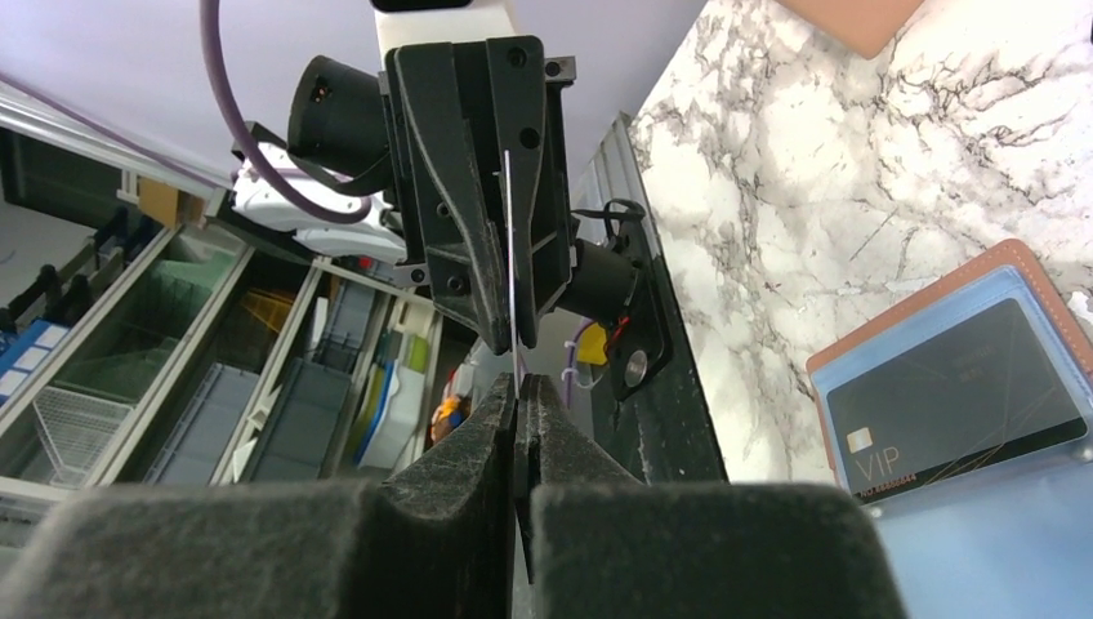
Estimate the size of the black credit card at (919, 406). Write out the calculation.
Actual span ≈ 8.3 cm
Endpoints: (836, 432), (1052, 365)
Span in the image = √((1052 - 836)² + (432 - 365)²) = 226 px
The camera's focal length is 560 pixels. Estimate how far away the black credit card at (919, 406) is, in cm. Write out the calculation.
Depth = focal length · actual span / span in the image = 560 · 8.3 / 226 = 20.6 cm
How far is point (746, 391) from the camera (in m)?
0.325
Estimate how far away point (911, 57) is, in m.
0.290
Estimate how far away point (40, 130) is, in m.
0.694
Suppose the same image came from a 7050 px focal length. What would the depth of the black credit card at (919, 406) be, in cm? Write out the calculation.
Depth = focal length · actual span / span in the image = 7050 · 8.3 / 226 = 258.9 cm
